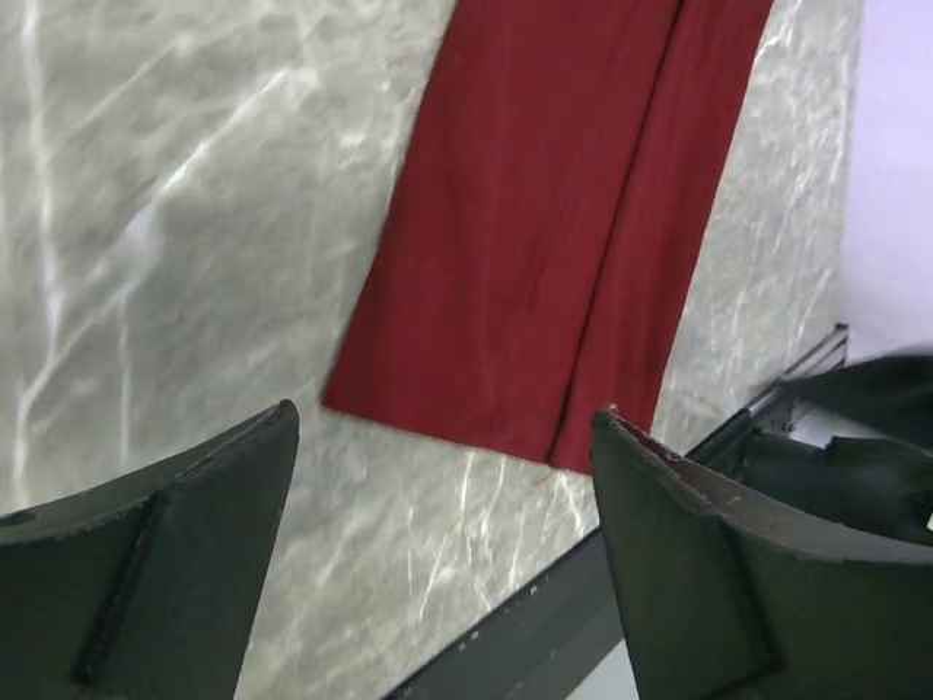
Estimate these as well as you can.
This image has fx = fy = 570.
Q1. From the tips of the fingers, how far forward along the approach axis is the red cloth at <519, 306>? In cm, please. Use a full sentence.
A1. The approach depth from the fingertips to the red cloth at <519, 306> is about 14.1 cm.

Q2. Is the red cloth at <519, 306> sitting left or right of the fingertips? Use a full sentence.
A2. In this image, the red cloth at <519, 306> sits on the gripper's right.

